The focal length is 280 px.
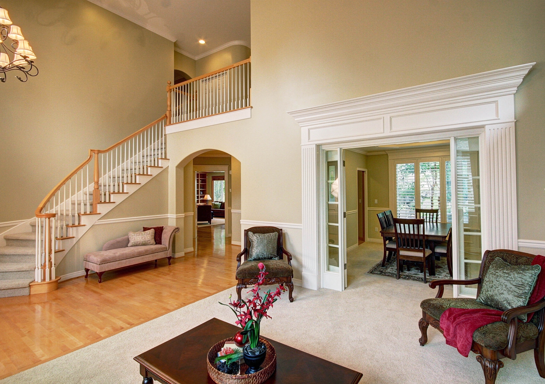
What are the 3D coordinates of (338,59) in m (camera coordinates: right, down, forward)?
(0.97, -1.96, 4.07)

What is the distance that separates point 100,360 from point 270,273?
79.5 inches

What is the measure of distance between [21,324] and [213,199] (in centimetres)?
1360

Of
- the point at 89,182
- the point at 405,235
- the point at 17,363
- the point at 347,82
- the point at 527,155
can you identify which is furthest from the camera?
the point at 89,182

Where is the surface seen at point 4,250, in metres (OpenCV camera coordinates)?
(-4.35, 0.94, 4.47)

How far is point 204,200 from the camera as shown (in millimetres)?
15430

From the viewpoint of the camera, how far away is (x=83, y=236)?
16.6 ft

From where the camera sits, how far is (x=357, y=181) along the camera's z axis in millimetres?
7398

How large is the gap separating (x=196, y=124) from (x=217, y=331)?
4.76m

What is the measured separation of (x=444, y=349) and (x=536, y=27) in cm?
343

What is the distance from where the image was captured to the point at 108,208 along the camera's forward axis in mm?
5441

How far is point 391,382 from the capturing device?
2176mm

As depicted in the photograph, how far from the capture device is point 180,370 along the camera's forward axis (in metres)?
1.71

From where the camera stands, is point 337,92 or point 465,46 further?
point 337,92

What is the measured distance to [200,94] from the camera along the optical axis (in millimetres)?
6453

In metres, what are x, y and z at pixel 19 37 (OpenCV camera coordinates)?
(-2.84, -1.73, 3.10)

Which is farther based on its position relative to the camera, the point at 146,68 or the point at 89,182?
the point at 146,68

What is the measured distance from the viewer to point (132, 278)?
491 cm

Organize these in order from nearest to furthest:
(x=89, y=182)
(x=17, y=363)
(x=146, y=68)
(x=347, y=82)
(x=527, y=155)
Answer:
(x=17, y=363)
(x=527, y=155)
(x=347, y=82)
(x=89, y=182)
(x=146, y=68)

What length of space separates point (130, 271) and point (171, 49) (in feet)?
20.3

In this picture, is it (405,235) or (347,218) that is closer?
(405,235)

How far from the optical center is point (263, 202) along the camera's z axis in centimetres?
484

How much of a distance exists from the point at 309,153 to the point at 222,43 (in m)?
5.90
